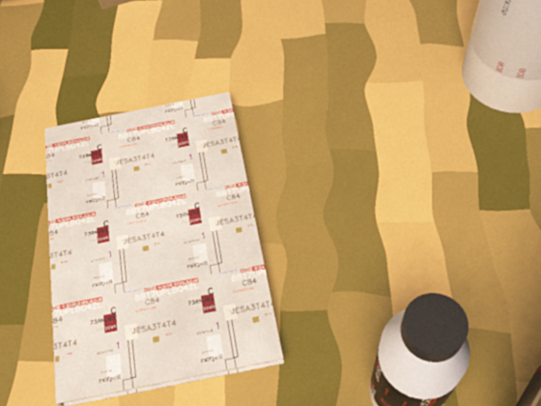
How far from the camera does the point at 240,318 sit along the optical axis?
472mm

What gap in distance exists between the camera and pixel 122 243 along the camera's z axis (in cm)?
50.3

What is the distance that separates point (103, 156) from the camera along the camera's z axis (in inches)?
21.23

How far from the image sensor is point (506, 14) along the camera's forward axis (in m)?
0.472

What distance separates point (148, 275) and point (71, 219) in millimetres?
76

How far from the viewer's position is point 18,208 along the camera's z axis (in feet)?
1.758

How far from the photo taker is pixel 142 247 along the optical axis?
0.501m

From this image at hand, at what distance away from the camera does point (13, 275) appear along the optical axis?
509mm

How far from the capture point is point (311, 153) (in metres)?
0.542

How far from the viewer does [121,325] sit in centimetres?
47.5

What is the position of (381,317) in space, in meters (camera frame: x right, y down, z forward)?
(0.074, 0.076, 0.479)

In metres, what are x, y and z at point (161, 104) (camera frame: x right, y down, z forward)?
(-0.088, -0.079, 0.573)

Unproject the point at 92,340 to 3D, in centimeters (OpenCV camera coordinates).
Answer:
(-11.9, 9.2, 47.1)
